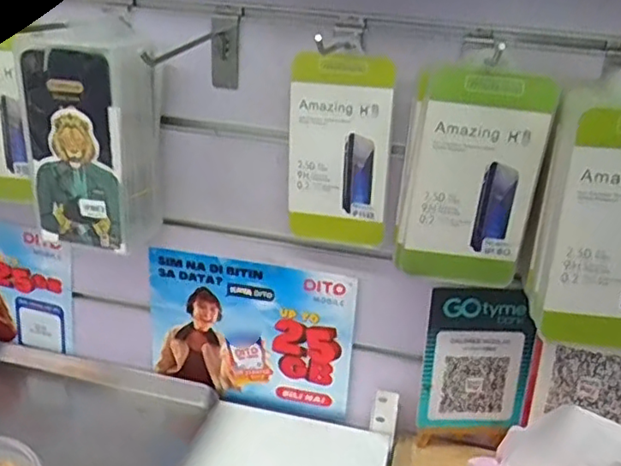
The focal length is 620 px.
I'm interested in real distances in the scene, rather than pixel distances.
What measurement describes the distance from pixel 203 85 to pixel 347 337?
11.07 inches

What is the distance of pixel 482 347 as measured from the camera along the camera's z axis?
0.57 metres

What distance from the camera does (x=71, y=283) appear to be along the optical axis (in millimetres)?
684

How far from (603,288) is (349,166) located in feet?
0.75

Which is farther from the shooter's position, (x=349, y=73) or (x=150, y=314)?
(x=150, y=314)

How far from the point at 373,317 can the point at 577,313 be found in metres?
0.22

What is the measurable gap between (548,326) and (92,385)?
506 mm

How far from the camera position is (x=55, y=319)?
70.8cm

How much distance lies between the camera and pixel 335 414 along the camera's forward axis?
0.66m

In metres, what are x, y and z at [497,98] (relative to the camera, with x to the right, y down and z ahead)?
(0.145, -0.104, 0.483)

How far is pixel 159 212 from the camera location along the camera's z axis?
2.056 feet

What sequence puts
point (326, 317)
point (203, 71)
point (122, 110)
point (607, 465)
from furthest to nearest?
1. point (326, 317)
2. point (203, 71)
3. point (122, 110)
4. point (607, 465)

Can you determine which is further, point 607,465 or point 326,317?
point 326,317

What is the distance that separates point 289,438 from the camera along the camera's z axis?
0.63 meters

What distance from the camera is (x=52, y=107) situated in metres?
0.52

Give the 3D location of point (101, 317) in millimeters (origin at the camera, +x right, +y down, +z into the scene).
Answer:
(-232, 93, 692)

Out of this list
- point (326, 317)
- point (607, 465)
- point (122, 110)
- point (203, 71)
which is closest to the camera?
point (607, 465)

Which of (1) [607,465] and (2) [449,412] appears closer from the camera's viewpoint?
(1) [607,465]

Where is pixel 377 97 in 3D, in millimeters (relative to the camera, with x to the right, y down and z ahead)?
(56, -115, 527)

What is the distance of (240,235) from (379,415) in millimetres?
233

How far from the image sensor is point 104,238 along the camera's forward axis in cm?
54.3

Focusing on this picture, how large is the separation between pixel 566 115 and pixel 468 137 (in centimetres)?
6.9

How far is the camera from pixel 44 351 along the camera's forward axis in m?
0.72
